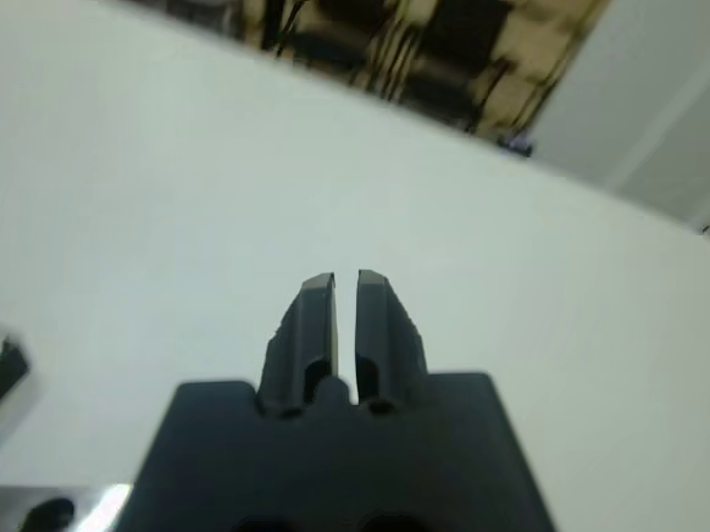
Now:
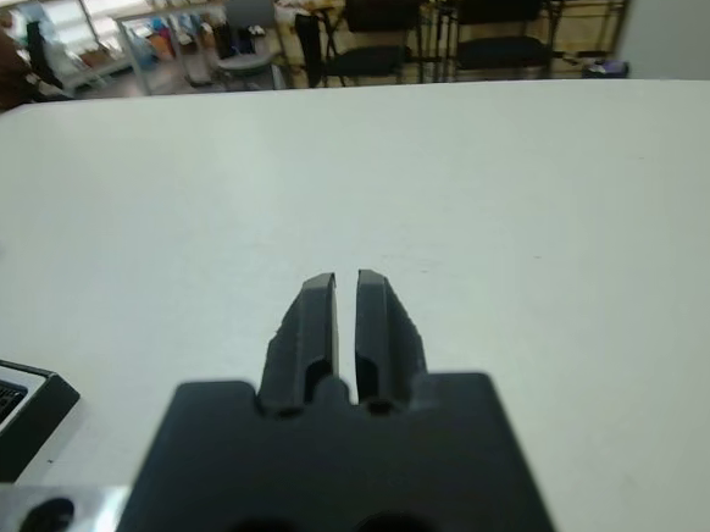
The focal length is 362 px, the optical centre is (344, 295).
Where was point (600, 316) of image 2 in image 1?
[519, 375]
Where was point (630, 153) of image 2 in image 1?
[545, 241]
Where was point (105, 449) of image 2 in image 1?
[72, 431]
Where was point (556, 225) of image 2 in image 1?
[493, 289]
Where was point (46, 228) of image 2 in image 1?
out of view
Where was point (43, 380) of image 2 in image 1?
[2, 341]
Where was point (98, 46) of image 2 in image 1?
out of view
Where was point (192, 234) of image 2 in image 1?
[161, 198]
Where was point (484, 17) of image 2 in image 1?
[438, 58]
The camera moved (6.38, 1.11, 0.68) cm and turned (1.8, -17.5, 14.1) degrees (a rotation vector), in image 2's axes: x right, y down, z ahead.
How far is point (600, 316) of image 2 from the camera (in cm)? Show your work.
In image 1: (519, 375)
Lens distortion: small
Corrected for the turn = (519, 375) rotated by (-1.8, 17.5, -14.1) degrees = (708, 336)
Disparity in x = 708 - 600 = 108 px
Pixels from centre = 708 - 344 = 364 px
Depth = (focal length * move right - pixels from centre * move ahead) / disparity = (362 * 6.38 - 364 * 0.68) / 108 = (2309.56 - 247.52) / 108 = 2062.04 / 108 = 19.1 cm
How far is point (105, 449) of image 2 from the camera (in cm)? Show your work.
In image 1: (72, 431)
Lens distortion: small
Corrected for the turn = (72, 431) rotated by (-1.8, 17.5, -14.1) degrees = (248, 466)
Disparity in x = 248 - 105 = 143 px
Pixels from centre = 248 - 344 = -96 px
Depth = (focal length * move right - pixels from centre * move ahead) / disparity = (362 * 6.38 - (-96) * 0.68) / 143 = (2309.56 - (-65.28)) / 143 = 2374.84 / 143 = 16.6 cm
